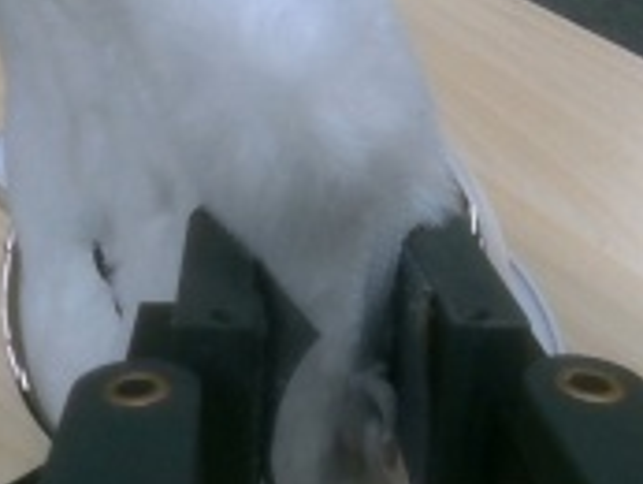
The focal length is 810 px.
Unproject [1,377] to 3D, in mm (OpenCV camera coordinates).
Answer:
(-112, 47, 274)

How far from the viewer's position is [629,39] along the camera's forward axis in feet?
4.749

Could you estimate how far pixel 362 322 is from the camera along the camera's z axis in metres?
0.092

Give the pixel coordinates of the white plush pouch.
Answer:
[202, 76]

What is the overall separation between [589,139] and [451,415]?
304mm

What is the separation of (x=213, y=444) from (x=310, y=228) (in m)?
0.026

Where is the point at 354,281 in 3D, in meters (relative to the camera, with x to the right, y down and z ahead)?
(0.003, 0.004, 0.091)

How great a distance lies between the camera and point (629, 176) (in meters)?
0.348

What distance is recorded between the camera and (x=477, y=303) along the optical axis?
0.269ft

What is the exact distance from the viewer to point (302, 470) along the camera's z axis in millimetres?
94

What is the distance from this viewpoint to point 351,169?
8.8cm

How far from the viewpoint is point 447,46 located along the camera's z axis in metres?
0.395

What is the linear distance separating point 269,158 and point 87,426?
0.120 feet

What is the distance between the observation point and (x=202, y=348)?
0.076 metres
